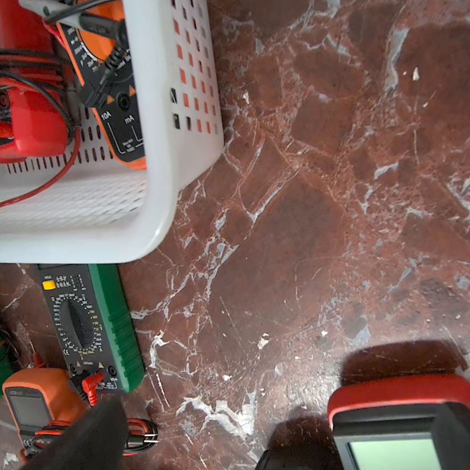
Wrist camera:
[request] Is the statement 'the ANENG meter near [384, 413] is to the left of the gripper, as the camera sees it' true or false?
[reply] false
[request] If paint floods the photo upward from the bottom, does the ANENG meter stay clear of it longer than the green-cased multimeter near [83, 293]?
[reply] no
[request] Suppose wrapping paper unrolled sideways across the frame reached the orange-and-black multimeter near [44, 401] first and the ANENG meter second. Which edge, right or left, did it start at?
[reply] left
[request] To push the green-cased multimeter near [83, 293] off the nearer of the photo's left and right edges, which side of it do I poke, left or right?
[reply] right
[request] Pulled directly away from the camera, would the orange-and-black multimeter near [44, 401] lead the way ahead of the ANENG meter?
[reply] yes
